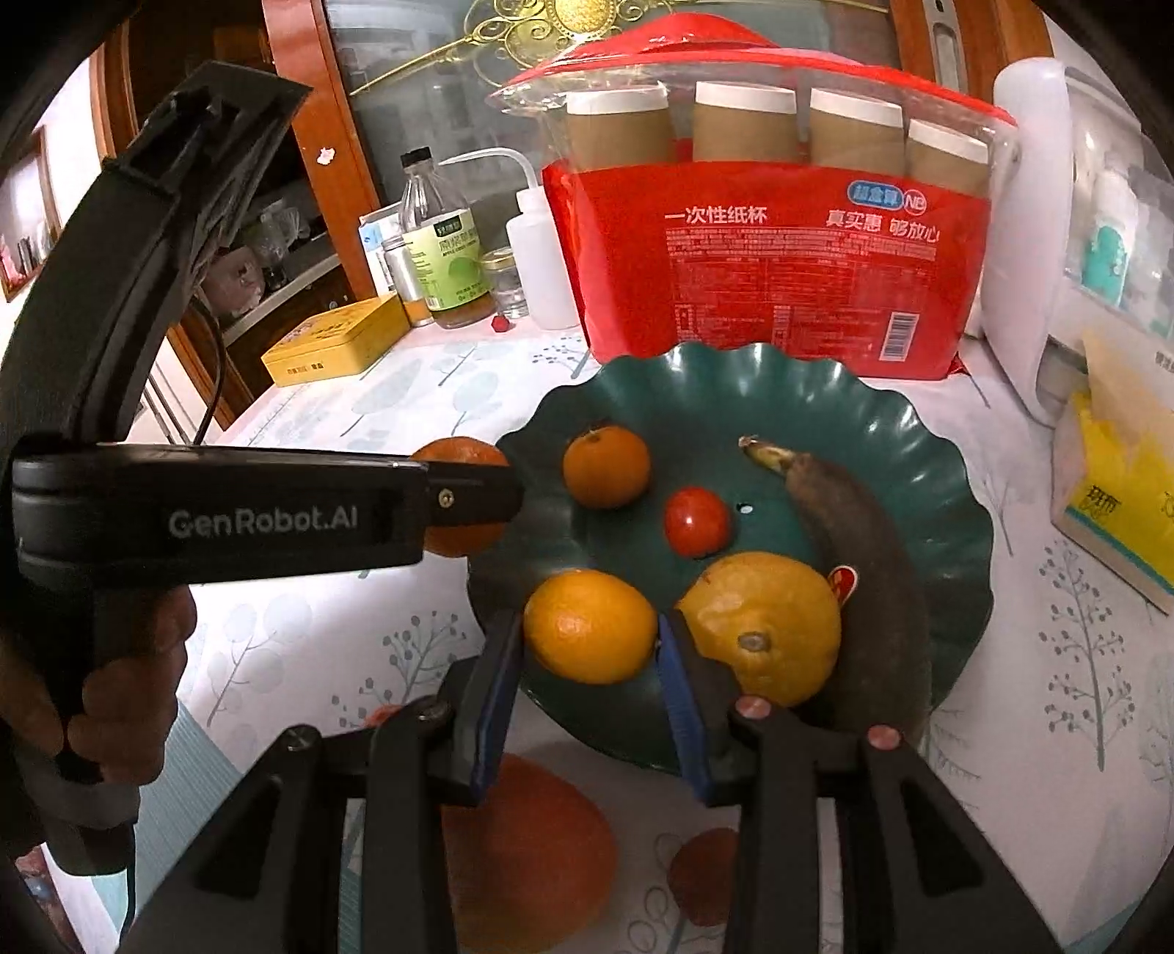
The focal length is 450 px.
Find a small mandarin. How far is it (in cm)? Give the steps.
Position in the image: (607, 467)
Edges: (564, 484), (648, 452)
Span in the image = √((648 - 564)² + (484 - 452)²) = 90 px
Actual span ≈ 4.2 cm
Depth = focal length · actual span / span in the image = 450 · 4.2 / 90 = 21.0 cm
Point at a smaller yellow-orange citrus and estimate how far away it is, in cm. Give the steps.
Position in the image: (591, 627)
Edges: (524, 627), (657, 627)
Span in the image = 657 - 524 = 133 px
Actual span ≈ 3.5 cm
Depth = focal length · actual span / span in the image = 450 · 3.5 / 133 = 11.8 cm
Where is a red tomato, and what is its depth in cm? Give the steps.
Position in the image: (698, 521)
Edges: (698, 486), (698, 558)
Span in the image = 558 - 486 = 72 px
Actual span ≈ 2.9 cm
Depth = focal length · actual span / span in the image = 450 · 2.9 / 72 = 18.1 cm
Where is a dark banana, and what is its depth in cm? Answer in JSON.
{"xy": [858, 557], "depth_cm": 13.9}
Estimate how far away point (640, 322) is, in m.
0.265
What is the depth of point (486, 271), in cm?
39.1
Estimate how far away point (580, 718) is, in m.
0.135
